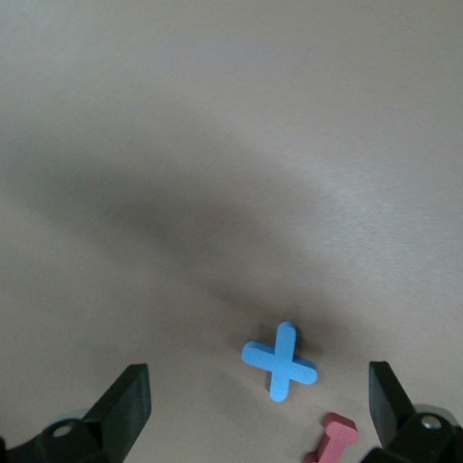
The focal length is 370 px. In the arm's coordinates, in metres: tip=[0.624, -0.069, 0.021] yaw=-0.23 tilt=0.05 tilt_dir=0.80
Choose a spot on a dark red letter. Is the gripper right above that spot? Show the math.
Dark red letter: pixel (333, 440)
Going straight down, the gripper lands at: (261, 355)
Offset right in the picture ≈ 0.035 m
Offset up in the picture ≈ -0.043 m
Picture right, in the arm's axes = (cos(yaw), sin(yaw)) = (cos(-0.23), sin(-0.23)) = (0.974, -0.228)
Picture up, in the arm's axes = (-sin(yaw), cos(yaw)) = (0.228, 0.974)
Move = offset right × picture right + offset up × picture up = 0.035 × (0.974, -0.228) + (-0.043) × (0.228, 0.974) = (0.024, -0.050) m
Goal = tip + move = (0.624, -0.069) + (0.024, -0.050) = (0.648, -0.119) m
Length of the move = √(0.024² + (-0.050)²) = 0.055 m
Lined up (within 0.02 m)? 0.055 ≥ 0.02, so no
